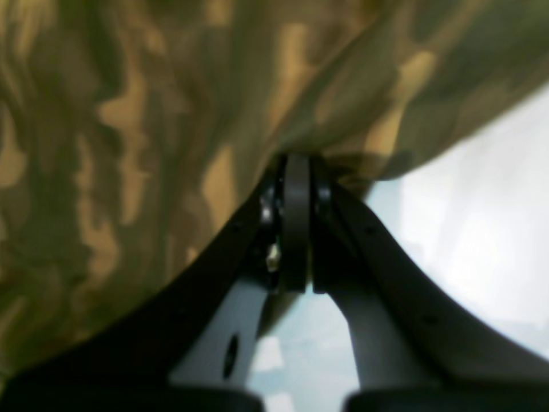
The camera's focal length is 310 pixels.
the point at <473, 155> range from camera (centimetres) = 10.8
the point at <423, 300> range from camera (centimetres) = 5.9
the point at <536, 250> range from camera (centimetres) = 11.0
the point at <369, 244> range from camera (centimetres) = 7.4
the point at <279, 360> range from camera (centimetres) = 15.9
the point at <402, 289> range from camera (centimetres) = 6.1
